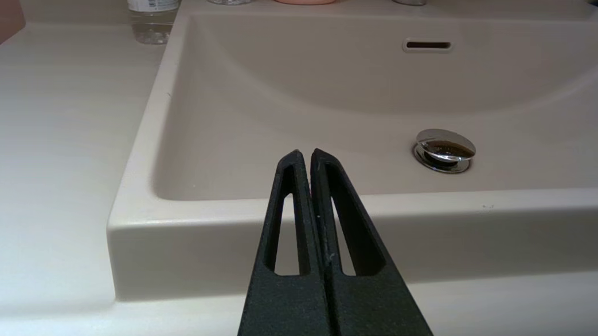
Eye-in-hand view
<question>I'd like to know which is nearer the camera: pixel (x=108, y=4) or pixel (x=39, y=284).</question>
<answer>pixel (x=39, y=284)</answer>
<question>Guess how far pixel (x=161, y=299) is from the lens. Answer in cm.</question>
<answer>18.5 cm</answer>
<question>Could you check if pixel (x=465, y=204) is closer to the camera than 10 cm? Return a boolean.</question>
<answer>false</answer>
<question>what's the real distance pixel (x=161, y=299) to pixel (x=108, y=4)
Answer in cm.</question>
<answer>44.9 cm</answer>
